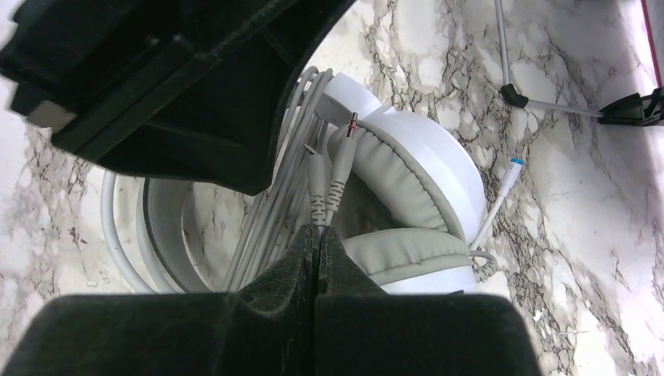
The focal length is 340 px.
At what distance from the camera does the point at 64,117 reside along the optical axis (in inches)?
3.19

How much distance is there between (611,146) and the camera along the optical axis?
12.29 inches

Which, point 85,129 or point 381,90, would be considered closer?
point 85,129

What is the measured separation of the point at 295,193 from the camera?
0.198 m

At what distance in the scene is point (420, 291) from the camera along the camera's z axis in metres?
0.153

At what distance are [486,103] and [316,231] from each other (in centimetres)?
23.9

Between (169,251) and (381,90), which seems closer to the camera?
(169,251)

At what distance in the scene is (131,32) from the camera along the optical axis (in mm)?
81

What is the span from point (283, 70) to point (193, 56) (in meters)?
0.029

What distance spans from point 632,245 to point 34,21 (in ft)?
1.300

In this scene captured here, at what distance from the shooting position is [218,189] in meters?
0.244

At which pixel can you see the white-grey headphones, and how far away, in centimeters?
[420,171], 16.2 centimeters

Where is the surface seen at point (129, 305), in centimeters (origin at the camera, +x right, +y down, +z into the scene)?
(-2.0, 1.1, 3.3)

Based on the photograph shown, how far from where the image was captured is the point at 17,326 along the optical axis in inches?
8.05

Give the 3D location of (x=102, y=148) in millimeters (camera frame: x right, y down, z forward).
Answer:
(-62, -11, 90)

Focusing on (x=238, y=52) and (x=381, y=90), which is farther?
(x=381, y=90)

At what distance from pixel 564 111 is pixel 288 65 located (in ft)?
1.034

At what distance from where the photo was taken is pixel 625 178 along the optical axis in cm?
30.6
